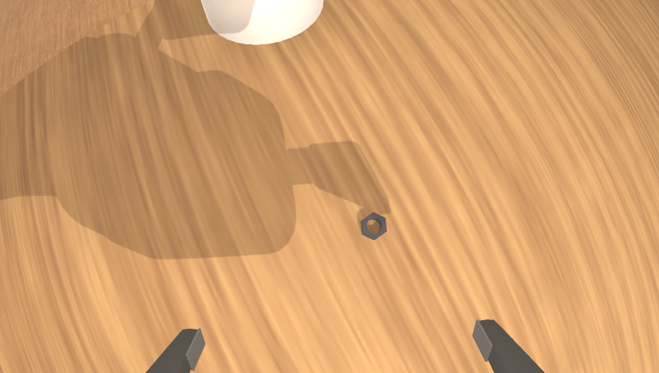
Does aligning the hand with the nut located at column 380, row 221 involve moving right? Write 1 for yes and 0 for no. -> 1
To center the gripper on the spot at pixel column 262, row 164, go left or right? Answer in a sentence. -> To reach the spot at pixel column 262, row 164, the hand has to go left.
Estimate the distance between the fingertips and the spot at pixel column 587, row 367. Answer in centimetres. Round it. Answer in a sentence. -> Measured from the fingertips, the spot at pixel column 587, row 367 is 21 cm away.
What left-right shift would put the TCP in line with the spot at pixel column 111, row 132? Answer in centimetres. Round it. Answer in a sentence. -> The lateral shift required before the jaws line up with the spot at pixel column 111, row 132 is 15 cm left.
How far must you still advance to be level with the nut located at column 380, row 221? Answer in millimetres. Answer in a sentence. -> The nut located at column 380, row 221 lies ahead of the gripper tips, along the gripper axis, by 82 mm.
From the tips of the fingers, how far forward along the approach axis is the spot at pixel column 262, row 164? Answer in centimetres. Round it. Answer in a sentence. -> The spot at pixel column 262, row 164 lies ahead of the gripper tips, along the gripper axis, by 10 cm.
